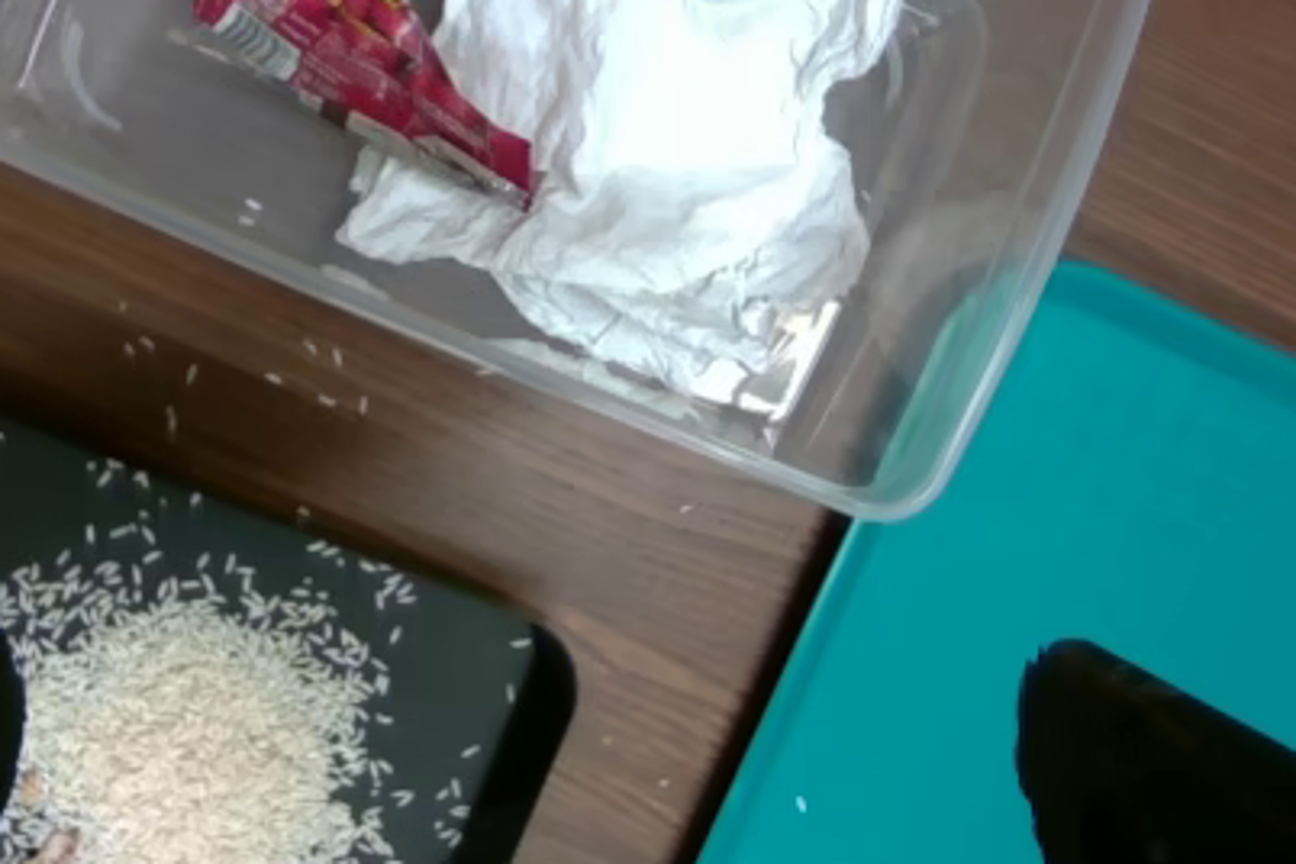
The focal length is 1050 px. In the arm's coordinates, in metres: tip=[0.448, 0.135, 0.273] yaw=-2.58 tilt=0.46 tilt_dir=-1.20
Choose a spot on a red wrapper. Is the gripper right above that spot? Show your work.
Red wrapper: pixel (304, 4)
Going straight down, the gripper lands at: (451, 399)
Offset right in the image: about -0.050 m
Offset up in the image: about 0.132 m
Image right, in the arm's axes = (cos(yaw), sin(yaw)) = (cos(-2.58), sin(-2.58)) = (-0.846, -0.533)
Image up, in the arm's axes = (-sin(yaw), cos(yaw)) = (0.533, -0.846)
Move = offset right * image right + offset up * image up = -0.050 * (-0.846, -0.533) + 0.132 * (0.533, -0.846) = (0.113, -0.085) m
Goal = tip + move = (0.448, 0.135) + (0.113, -0.085) = (0.561, 0.050) m
Distance to move = sqrt(0.113^2 + (-0.085)^2) = 0.141 m
Lined up (within 0.02 m)? 0.141 >= 0.02, so no
